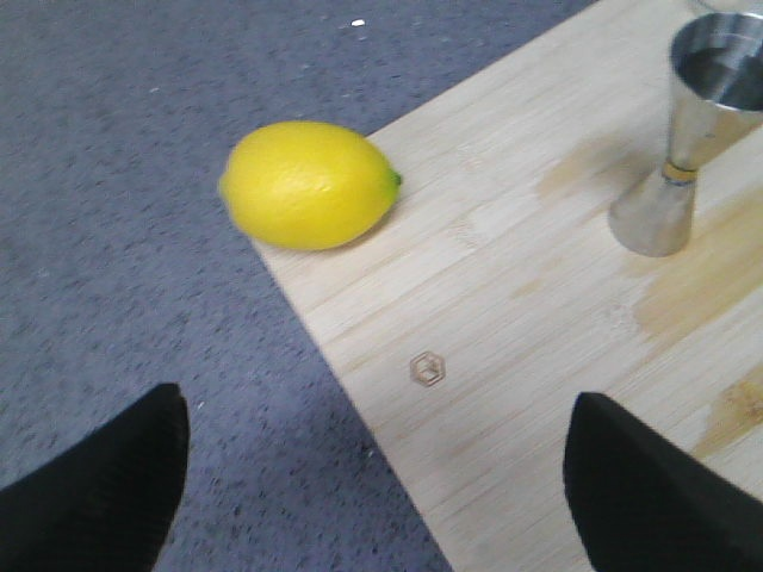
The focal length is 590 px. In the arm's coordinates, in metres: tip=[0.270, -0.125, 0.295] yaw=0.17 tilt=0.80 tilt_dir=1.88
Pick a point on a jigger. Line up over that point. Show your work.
Jigger: pixel (693, 131)
Spot straight below the gripper: (417, 488)
Gap right in the picture ≈ 0.110 m
Gap up in the picture ≈ 0.123 m
Picture right, in the arm's axes = (cos(yaw), sin(yaw)) = (cos(0.17), sin(0.17)) = (0.986, 0.169)
Picture up, in the arm's axes = (-sin(yaw), cos(yaw)) = (-0.169, 0.986)
Move = gap right × picture right + gap up × picture up = 0.110 × (0.986, 0.169) + 0.123 × (-0.169, 0.986) = (0.088, 0.140) m
Goal = tip + move = (0.270, -0.125) + (0.088, 0.140) = (0.358, 0.015) m
Distance to move = √(0.088² + 0.140²) = 0.165 m
Already lined up (within 0.02 m)? 0.165 ≥ 0.02, so no
